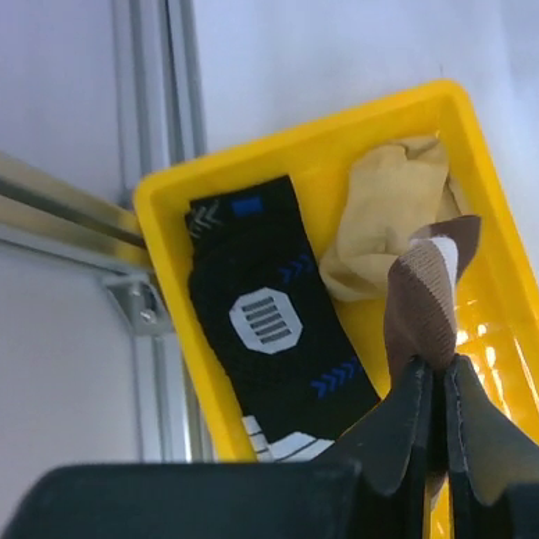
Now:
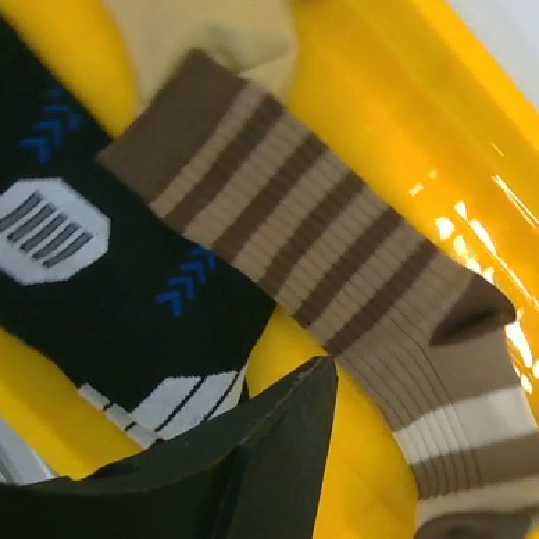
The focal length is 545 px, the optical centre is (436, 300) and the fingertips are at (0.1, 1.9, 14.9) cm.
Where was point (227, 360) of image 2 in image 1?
[333, 433]
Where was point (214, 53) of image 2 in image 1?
[382, 242]
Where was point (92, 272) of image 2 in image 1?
[283, 355]
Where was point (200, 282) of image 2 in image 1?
[339, 383]
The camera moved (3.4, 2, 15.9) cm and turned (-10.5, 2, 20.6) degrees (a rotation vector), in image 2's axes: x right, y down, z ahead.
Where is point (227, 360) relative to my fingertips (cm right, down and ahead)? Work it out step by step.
Same point in image 1: (333, 433)
Lens distortion: small
Without the rotation = (333, 433) rotated by (10.5, -2, -20.6) degrees = (352, 363)
Disparity in x = 352 - 227 = 125 px
Pixels from centre = 352 - 436 = -84 px
Depth = (focal length * move right - pixels from centre * move ahead) / disparity = (545 * 3.4 - (-84) * 15.9) / 125 = (1853 - (-1335.6)) / 125 = 3188.6 / 125 = 25.5 cm
Right of the camera = (x - centre x) * depth / focal length = (227 - 436) * 25.5 / 545 = -9.8 cm
Down from the camera = (y - centre y) * depth / focal length = (360 - 300) * 25.5 / 545 = 2.8 cm
Offset = (right, down, depth) - fingertips = (-9.8, 2.8, 25.5) - (0.1, 1.9, 14.9) = (-9.9, 0.9, 10.6) cm
Is that point where the fingertips would close? no
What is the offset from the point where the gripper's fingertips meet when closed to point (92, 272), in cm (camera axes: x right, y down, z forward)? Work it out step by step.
Same point in image 1: (283, 355)
Lens distortion: small
Without the rotation = (283, 355) rotated by (10.5, -2, -20.6) degrees = (276, 311)
Disparity in x = 276 - 92 = 184 px
Pixels from centre = 276 - 436 = -160 px
Depth = (focal length * move right - pixels from centre * move ahead) / disparity = (545 * 3.4 - (-160) * 15.9) / 184 = (1853 - (-2544)) / 184 = 4397 / 184 = 23.9 cm
Right of the camera: about -15.3 cm
Down from the camera: about -1.2 cm
Offset = (right, down, depth) - fingertips = (-15.3, -1.2, 23.9) - (0.1, 1.9, 14.9) = (-15.4, -3.1, 9.0) cm
Is that point where the fingertips would close? no
